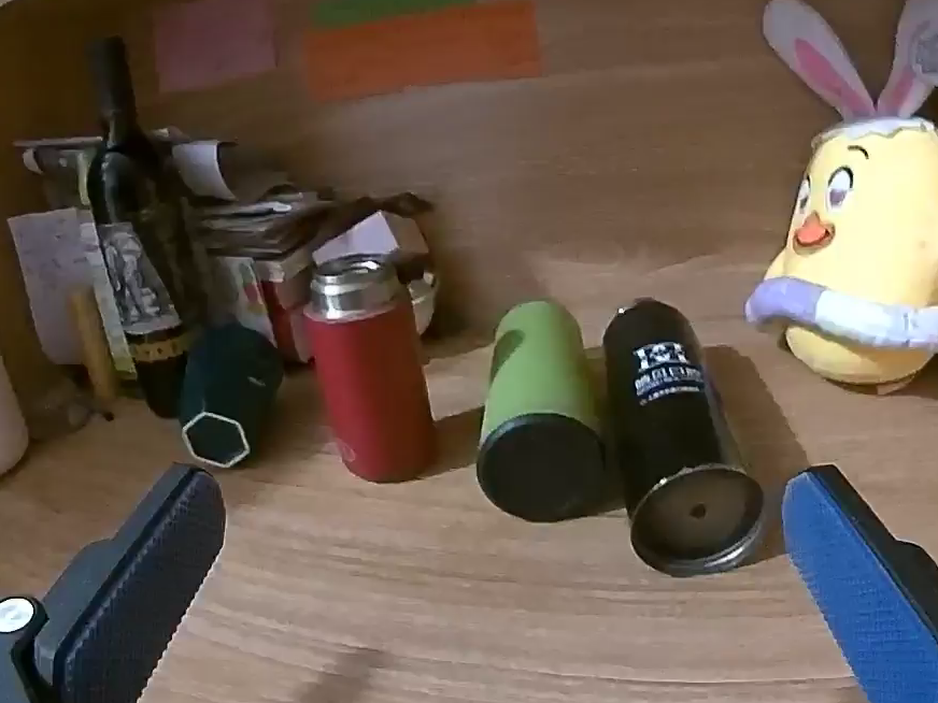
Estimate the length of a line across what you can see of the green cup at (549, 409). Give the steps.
Real size ≈ 5.9 cm
Opposite edges: (483, 421), (596, 402)
Apparent size = sqrt((596 - 483)^2 + (421 - 402)^2) = 115 px
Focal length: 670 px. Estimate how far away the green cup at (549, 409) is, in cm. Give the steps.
Distance = focal length * real size / apparent size = 670 * 5.9 / 115 = 34.4 cm
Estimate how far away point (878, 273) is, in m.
0.347
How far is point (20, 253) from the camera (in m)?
0.498
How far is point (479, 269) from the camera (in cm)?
58.6
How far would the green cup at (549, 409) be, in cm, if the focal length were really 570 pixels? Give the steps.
Distance = focal length * real size / apparent size = 570 * 5.9 / 115 = 29.2 cm
